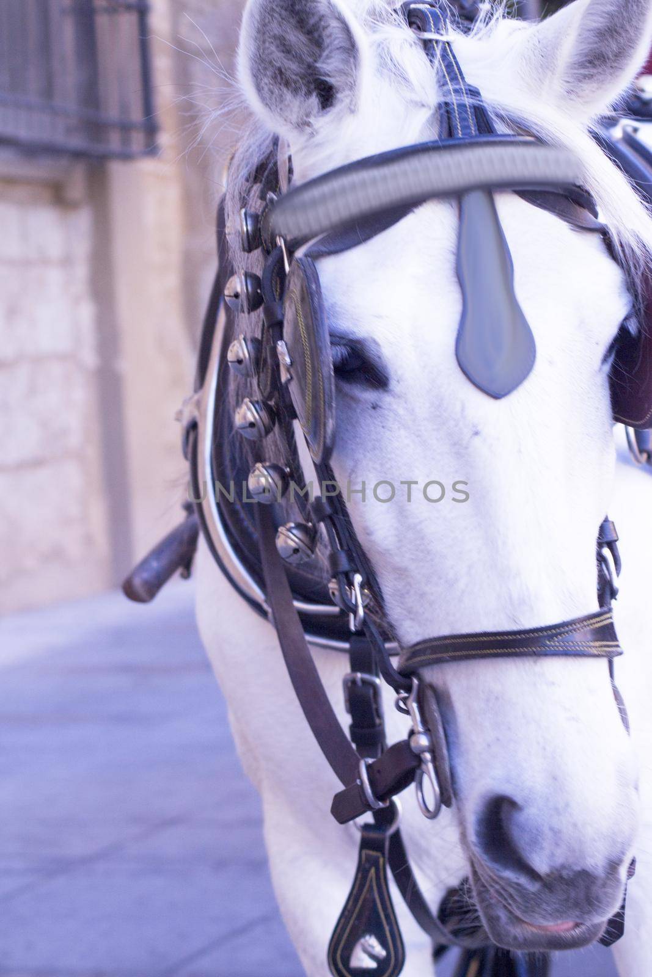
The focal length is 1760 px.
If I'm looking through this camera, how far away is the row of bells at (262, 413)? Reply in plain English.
Its depth is about 1.46 m.
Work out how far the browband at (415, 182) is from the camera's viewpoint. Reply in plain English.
1.30 m from the camera.
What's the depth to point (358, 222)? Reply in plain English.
Approximately 1.32 m.
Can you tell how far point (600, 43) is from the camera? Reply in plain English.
Estimated at 1.39 m.
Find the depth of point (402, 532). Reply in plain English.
Roughly 1.28 m.
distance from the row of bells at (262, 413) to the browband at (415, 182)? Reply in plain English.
~0.26 m
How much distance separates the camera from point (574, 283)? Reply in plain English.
I'd estimate 1.29 m.
